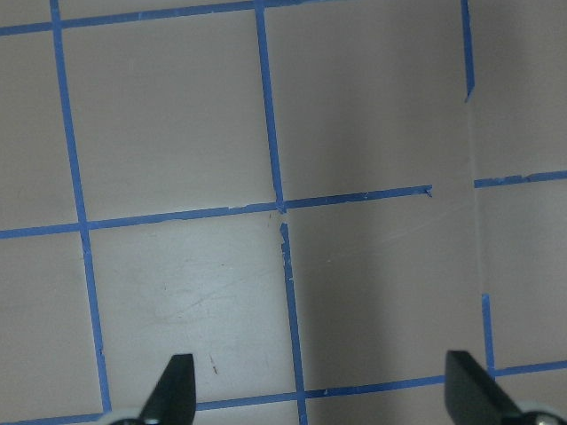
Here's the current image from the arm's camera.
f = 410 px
The spot at 483,377 sits 5 inches from the camera.
The z-distance from the camera to the spot at 414,338 is 20 inches.
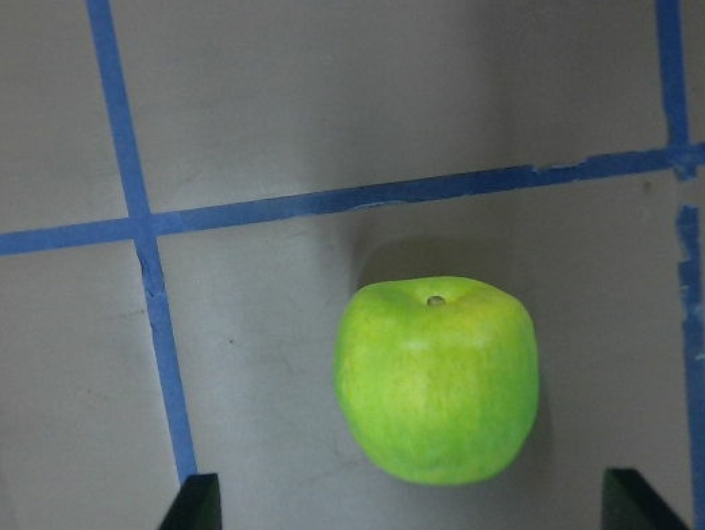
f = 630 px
The spot at 617,335 sits 11 inches from the camera.
The z-distance from the camera to the spot at 644,126 is 10 inches.
